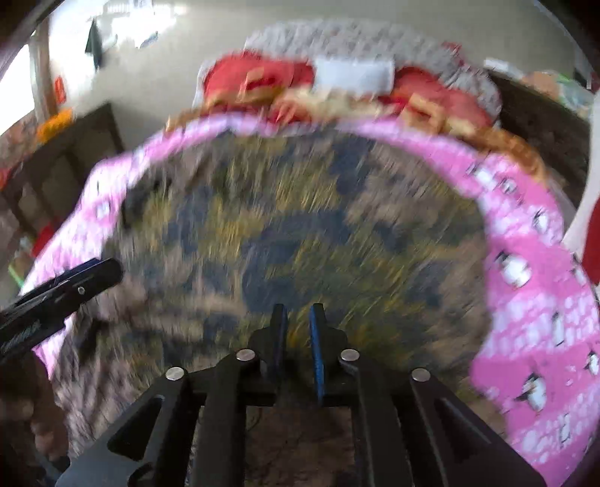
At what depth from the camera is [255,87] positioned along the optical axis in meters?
0.346

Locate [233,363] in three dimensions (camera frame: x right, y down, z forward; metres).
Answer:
(-0.023, 0.039, 0.072)

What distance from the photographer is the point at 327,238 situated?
7.62 inches

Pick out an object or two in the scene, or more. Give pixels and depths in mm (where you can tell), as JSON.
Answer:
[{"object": "batik cloth", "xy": [300, 232], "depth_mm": 201}, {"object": "pink penguin blanket", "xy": [532, 284]}, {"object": "red-and-gold cloth", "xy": [431, 109], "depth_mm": 314}, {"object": "bright window", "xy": [14, 89]}]

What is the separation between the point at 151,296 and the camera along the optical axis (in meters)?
0.175

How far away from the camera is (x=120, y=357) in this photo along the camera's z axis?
0.143 meters

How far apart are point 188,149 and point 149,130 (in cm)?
145.1

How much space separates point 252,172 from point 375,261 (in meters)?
0.168

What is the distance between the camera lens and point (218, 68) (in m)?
0.664

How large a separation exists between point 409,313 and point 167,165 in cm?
33.7

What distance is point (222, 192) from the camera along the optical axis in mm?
240

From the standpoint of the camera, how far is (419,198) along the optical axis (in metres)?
0.190

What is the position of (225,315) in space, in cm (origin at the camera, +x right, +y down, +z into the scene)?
(-5.5, 4.7, 16.0)

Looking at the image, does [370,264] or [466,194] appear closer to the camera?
[370,264]

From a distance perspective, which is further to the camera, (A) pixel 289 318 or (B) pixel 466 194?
(B) pixel 466 194

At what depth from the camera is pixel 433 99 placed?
573 millimetres

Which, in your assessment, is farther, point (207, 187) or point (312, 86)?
point (312, 86)

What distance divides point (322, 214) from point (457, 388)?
179 millimetres
